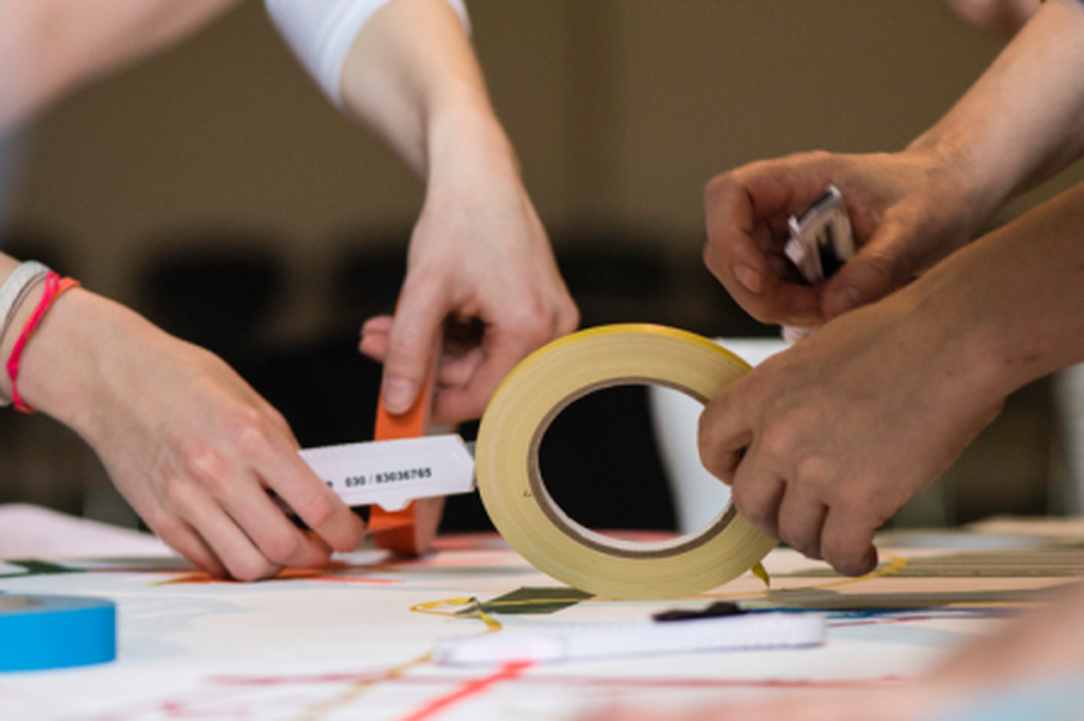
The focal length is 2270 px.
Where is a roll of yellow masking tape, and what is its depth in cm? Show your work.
Position in the image: (546, 515)
Edges: (561, 339), (656, 597)
Span in pixels = sqrt((656 - 561)^2 + (597 - 339)^2) = 275 px
True span ≈ 12.5 cm
Depth = focal length * true span / span in pixels = 2270 * 12.5 / 275 = 103.2 cm
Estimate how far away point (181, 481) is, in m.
1.128
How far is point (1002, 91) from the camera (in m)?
1.198
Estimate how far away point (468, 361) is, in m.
1.302
